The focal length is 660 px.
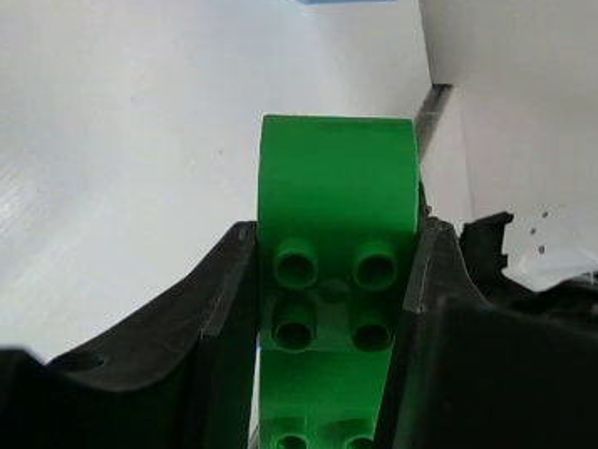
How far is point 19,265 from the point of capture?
291mm

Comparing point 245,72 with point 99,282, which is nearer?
point 99,282

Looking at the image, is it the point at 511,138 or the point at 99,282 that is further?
the point at 511,138

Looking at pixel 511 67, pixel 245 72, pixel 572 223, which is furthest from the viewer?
pixel 511 67

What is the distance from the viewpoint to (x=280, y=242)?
0.133m

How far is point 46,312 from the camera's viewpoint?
30.8cm

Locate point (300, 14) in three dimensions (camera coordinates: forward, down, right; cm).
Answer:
(49.6, -16.2, 0.1)

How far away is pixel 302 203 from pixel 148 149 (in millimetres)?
245

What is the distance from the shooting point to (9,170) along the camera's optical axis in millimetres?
282

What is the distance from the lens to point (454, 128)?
2.915ft

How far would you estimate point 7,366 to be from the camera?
3.8 centimetres

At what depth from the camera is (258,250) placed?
0.134 m

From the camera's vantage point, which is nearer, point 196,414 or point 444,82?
point 196,414

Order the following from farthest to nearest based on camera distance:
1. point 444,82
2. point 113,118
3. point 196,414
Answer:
point 444,82 > point 113,118 > point 196,414

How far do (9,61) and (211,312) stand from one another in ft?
0.732

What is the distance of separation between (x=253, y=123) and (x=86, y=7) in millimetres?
162

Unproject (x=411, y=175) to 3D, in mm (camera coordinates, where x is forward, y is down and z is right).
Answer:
(132, -10, 23)

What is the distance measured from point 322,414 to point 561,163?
830mm

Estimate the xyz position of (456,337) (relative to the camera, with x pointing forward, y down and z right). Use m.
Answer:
(0.039, 0.007, 0.009)

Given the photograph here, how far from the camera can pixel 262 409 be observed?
0.515ft

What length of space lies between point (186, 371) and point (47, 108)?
0.248 metres

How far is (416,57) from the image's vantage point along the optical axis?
0.751m

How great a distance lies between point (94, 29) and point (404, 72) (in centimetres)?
46.6
